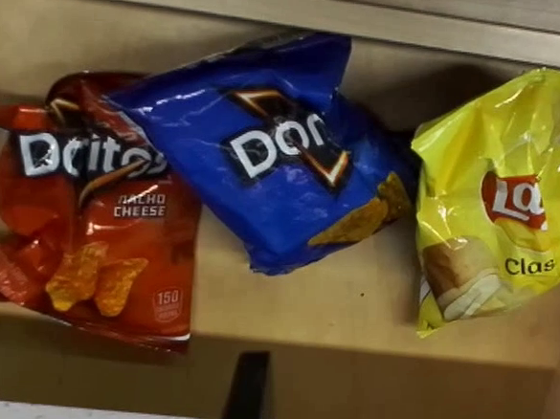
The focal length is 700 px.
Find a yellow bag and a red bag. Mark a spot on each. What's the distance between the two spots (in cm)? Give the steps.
Yellow bag: at (510, 198), depth ~ 33.3 cm
Red bag: at (94, 229), depth ~ 34.5 cm
Difference in the image plane ~ 20.2 cm
Depth difference = 34.5 - 33.3 = 1.2 cm
Total distance = sqrt(difference in the image plane**2 + depth difference**2) = sqrt(20.2**2 + 1.2**2) = 20.2 cm
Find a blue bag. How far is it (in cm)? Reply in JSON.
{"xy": [284, 150], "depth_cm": 30.8}
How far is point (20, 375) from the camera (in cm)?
41.9
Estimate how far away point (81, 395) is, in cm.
42.7
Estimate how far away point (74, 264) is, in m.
0.34
